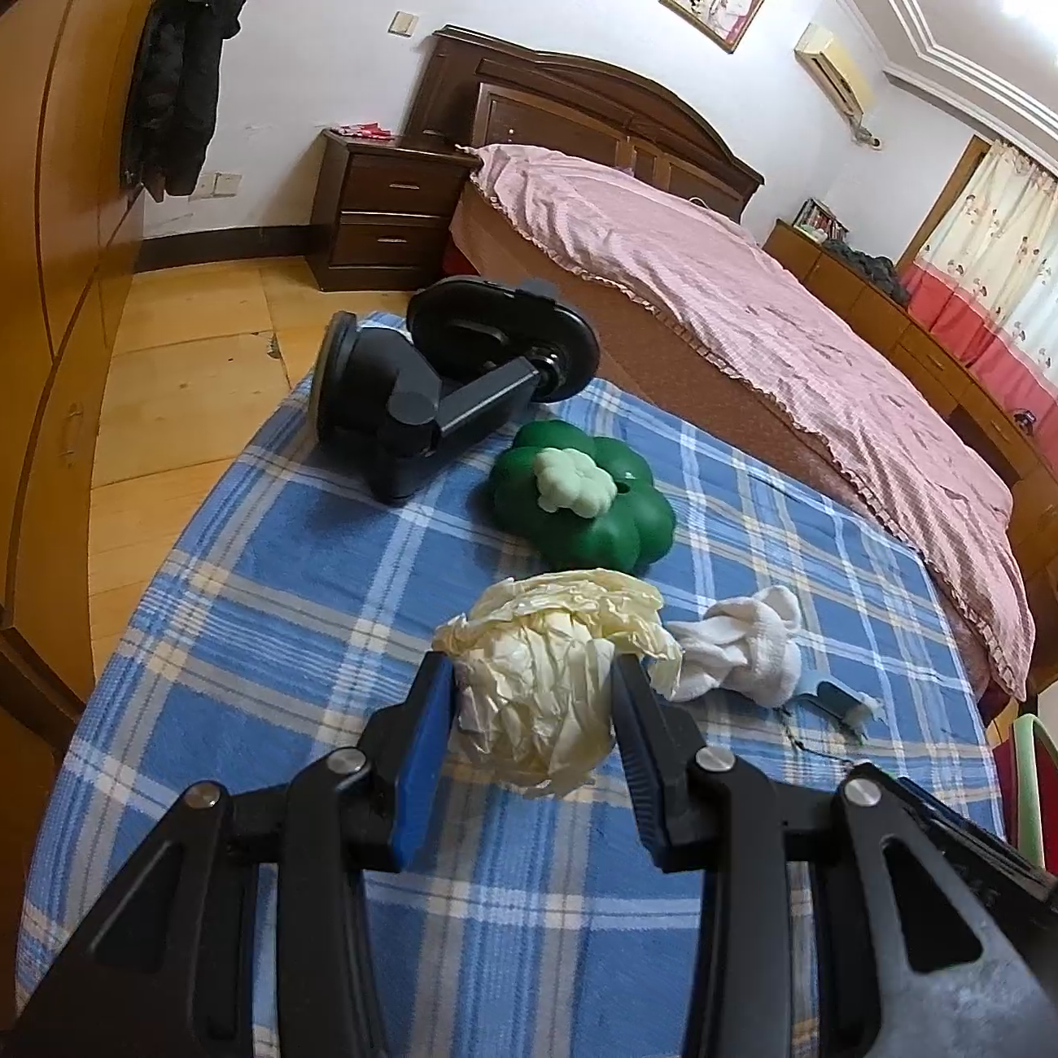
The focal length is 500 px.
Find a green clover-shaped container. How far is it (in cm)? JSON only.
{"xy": [585, 497], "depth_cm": 20.3}
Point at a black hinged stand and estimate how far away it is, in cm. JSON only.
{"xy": [474, 411], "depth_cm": 21.2}
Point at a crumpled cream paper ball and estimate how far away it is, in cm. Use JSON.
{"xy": [544, 692], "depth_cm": 11.2}
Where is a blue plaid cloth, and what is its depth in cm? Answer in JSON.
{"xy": [284, 603], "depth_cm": 16.7}
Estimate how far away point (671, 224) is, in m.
1.531
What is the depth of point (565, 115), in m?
1.438
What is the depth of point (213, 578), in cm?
16.0
